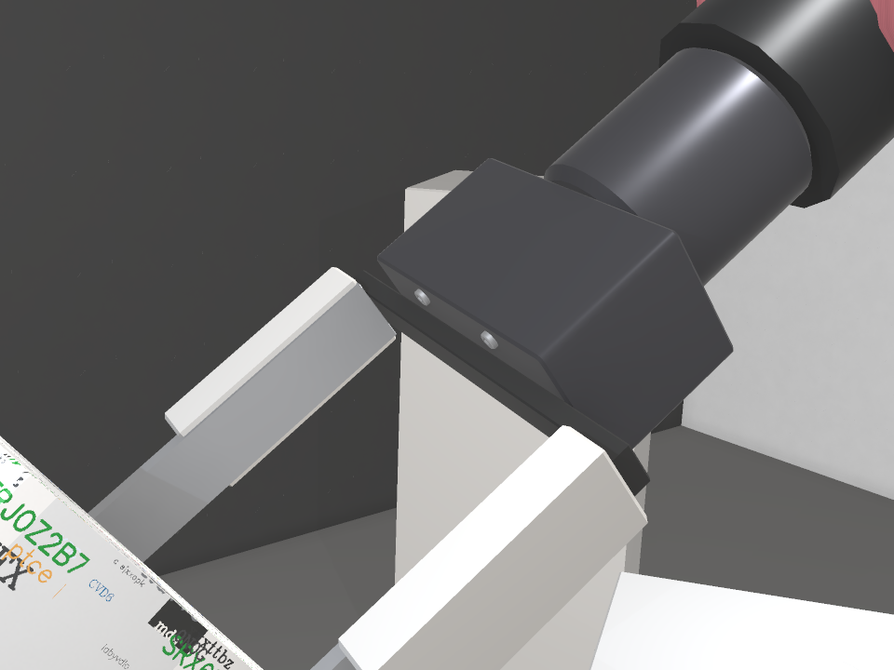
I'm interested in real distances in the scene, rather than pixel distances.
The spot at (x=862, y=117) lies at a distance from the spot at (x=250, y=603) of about 9 feet.
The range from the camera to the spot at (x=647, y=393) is 1 foot.
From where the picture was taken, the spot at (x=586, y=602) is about 8 feet away.
